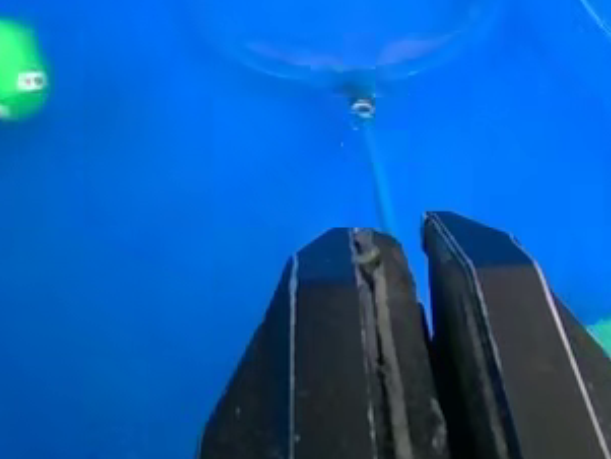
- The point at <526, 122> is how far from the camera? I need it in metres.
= 0.159
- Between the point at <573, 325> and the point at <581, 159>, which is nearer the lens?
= point at <573, 325>
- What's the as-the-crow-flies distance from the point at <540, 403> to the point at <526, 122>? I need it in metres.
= 0.107
